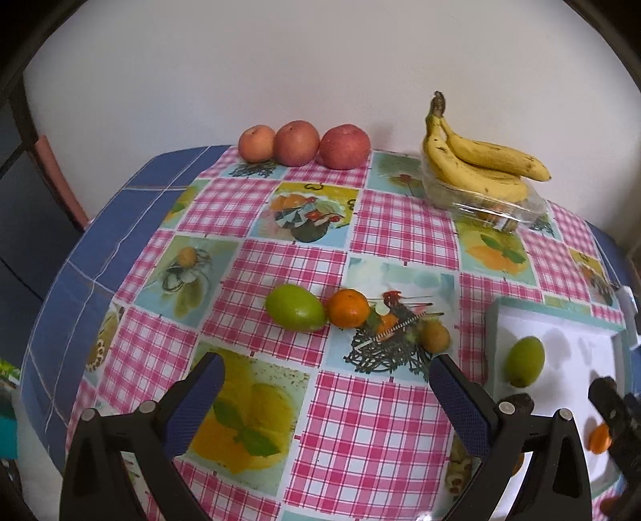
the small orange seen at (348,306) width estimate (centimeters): 3
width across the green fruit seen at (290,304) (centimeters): 4
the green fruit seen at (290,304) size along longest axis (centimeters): 5
